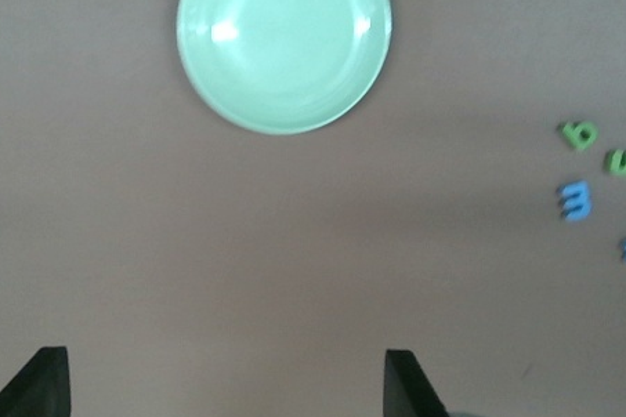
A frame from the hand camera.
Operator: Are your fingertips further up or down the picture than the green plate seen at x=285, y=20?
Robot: down
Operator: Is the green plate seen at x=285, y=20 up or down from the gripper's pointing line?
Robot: up
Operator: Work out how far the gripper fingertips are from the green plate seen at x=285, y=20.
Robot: 42.1 centimeters
